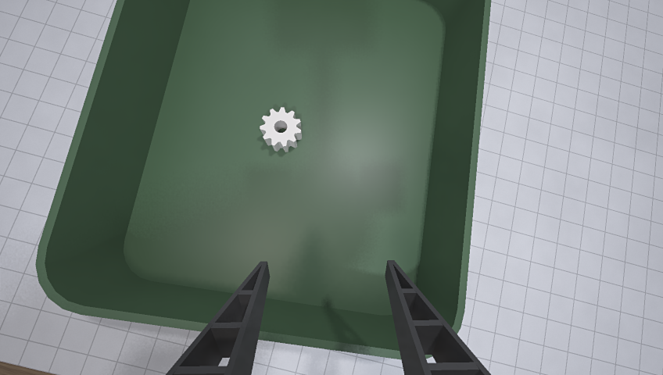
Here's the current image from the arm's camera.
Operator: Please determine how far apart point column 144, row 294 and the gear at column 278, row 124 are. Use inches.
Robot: 6.3in
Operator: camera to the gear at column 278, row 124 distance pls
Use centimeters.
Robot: 22.4cm
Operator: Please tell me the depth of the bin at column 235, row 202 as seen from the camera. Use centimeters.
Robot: 22.3cm
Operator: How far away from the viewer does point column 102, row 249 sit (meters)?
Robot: 0.190m
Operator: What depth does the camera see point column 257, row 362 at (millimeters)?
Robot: 211mm
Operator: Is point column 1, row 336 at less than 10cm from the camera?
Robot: nope
